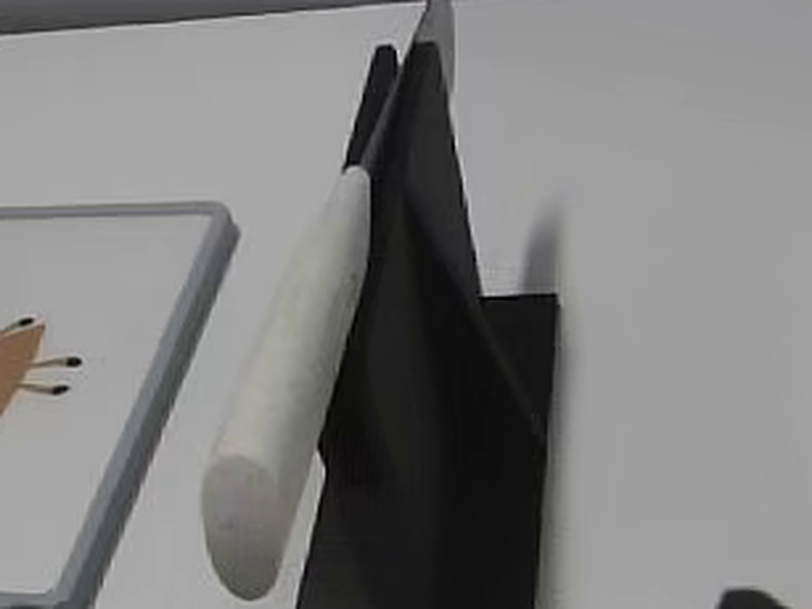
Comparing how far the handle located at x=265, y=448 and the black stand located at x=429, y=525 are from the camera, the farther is the black stand.
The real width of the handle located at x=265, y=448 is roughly 2 centimetres.
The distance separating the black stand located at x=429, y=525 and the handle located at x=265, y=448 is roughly 14 centimetres.
